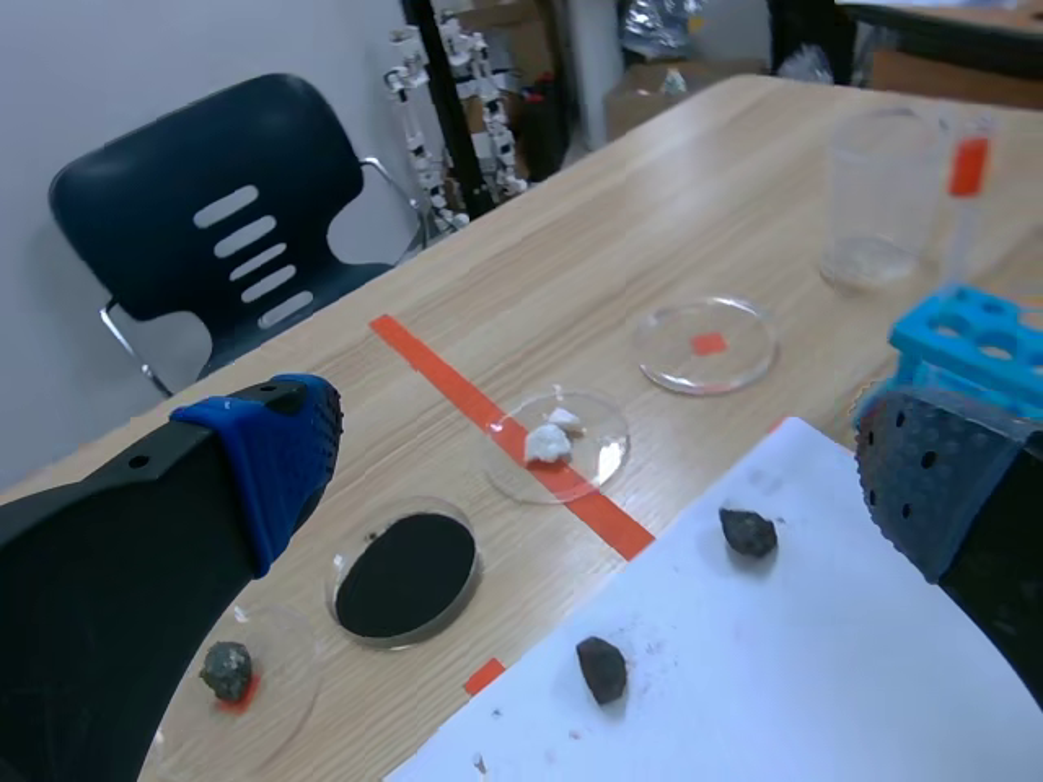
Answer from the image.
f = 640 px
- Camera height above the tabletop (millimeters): 294
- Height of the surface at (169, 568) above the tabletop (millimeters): 237
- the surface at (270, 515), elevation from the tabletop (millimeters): 224
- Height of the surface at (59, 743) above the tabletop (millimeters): 238
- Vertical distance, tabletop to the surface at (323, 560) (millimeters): 0
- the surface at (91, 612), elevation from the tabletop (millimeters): 243
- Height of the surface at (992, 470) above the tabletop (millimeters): 221
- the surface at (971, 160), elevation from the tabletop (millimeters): 149
